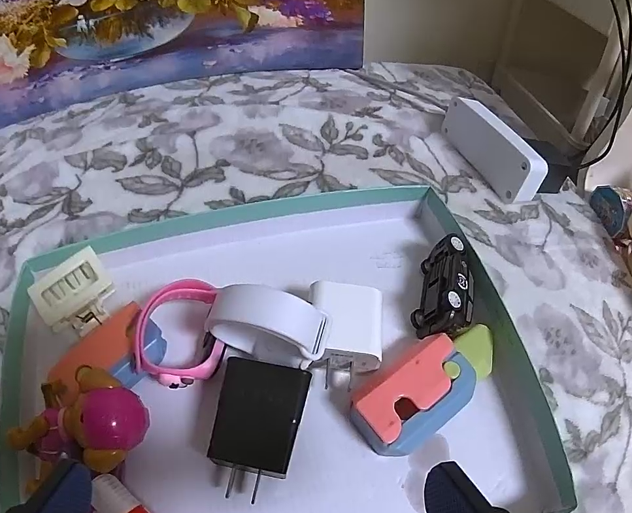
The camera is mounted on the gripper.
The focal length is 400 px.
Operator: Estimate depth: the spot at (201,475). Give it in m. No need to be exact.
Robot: 0.17 m
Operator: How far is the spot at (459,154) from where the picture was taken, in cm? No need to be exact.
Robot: 37 cm
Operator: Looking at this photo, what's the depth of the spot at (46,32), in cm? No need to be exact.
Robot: 35 cm
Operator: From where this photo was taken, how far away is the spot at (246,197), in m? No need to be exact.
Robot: 0.31 m
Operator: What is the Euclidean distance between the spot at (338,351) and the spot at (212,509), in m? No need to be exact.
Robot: 0.10 m
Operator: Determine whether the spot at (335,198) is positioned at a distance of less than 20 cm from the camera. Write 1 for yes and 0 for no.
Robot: 0
